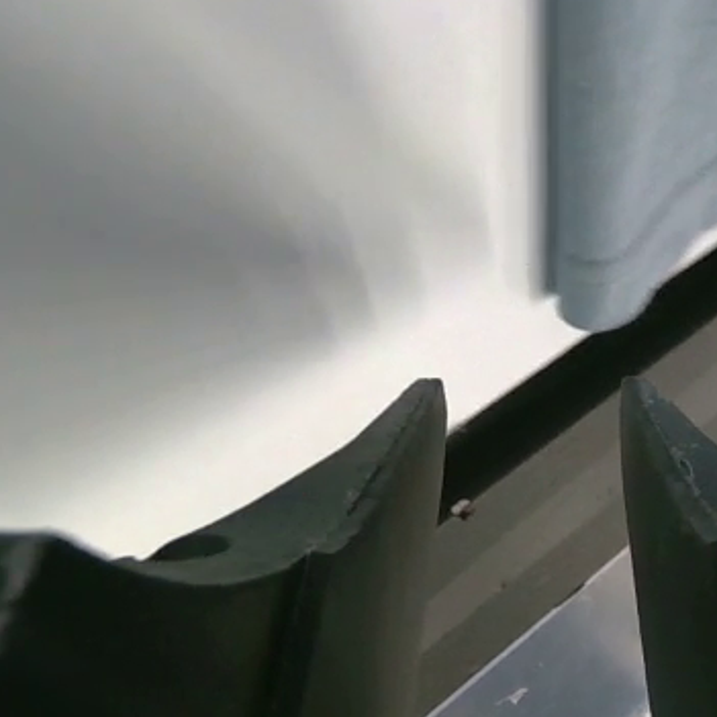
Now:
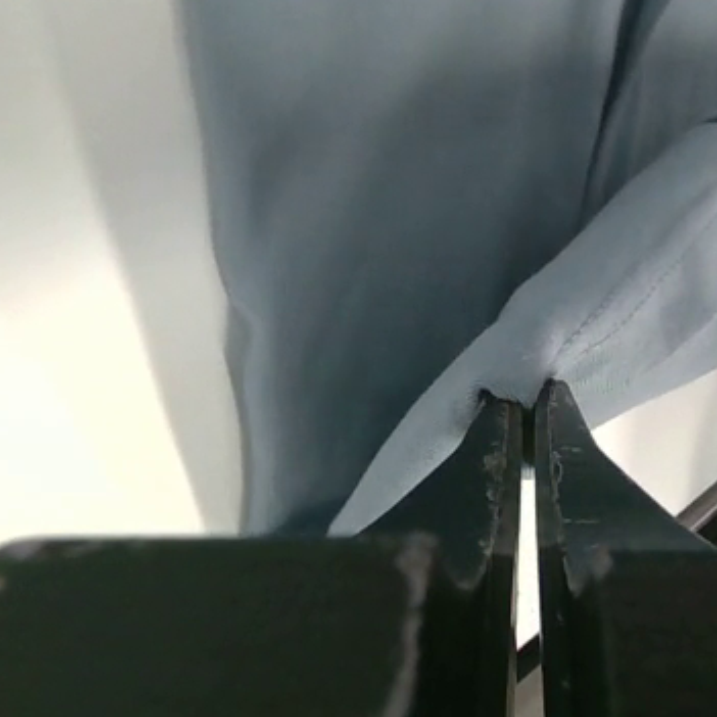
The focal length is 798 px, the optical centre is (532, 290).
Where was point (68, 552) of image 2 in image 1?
on the gripper
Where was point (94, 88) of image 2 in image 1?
out of view
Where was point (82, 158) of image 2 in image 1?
out of view
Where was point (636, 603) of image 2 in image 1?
on the gripper
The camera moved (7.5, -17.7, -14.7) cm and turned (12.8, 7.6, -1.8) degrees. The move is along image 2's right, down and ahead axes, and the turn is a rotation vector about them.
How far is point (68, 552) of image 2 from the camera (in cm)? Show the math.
Same point in image 1: it moves with the camera, so can't triangulate
Depth ~ 3.4 cm
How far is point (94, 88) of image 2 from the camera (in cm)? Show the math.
Same point in image 1: out of view, so can't triangulate
Depth ~ 14.7 cm
